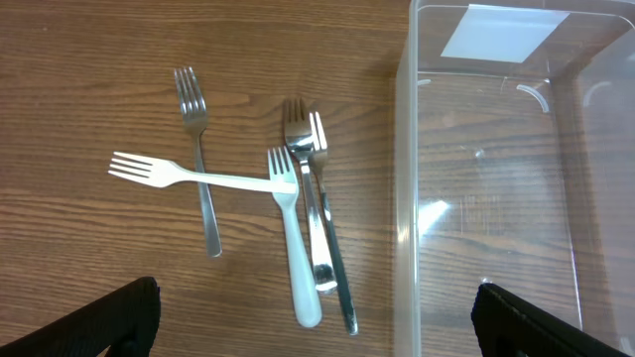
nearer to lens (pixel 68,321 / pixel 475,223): Pixel 68,321
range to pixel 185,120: 321 mm
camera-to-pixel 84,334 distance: 66 mm
